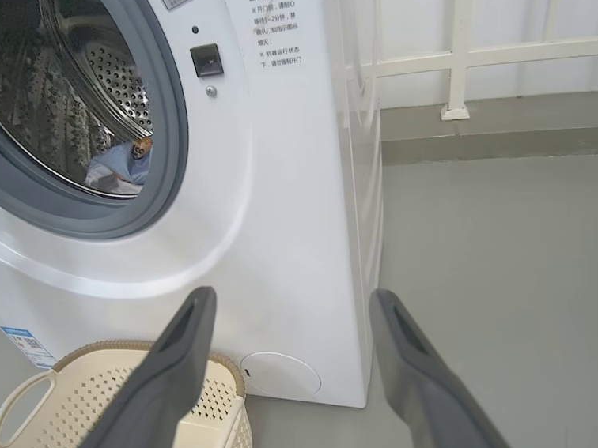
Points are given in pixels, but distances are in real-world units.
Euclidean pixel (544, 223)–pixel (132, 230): 28.4 inches
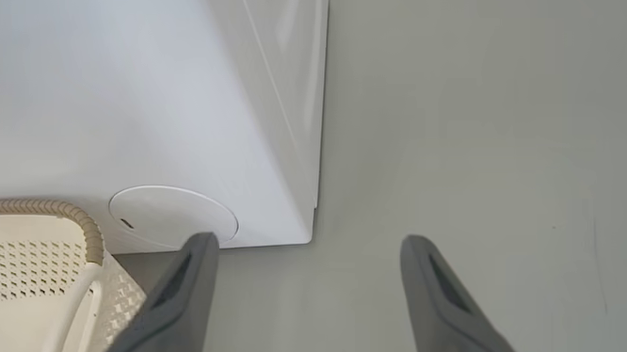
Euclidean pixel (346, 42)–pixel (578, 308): 14.8 inches
